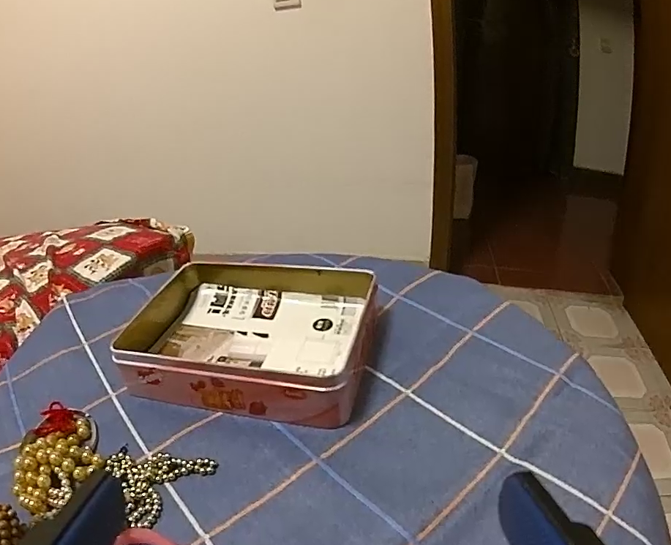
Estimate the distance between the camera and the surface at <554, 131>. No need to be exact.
Approx. 2.68 m

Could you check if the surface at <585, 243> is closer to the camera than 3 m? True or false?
True

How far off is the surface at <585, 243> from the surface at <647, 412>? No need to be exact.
Approx. 1.15 m

